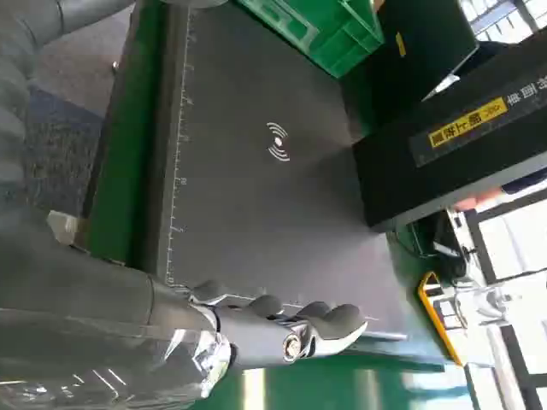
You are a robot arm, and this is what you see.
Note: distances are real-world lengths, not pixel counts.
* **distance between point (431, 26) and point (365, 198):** 41.8 centimeters.
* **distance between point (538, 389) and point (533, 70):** 348.5 centimeters.
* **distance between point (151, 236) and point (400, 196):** 36.0 centimeters.
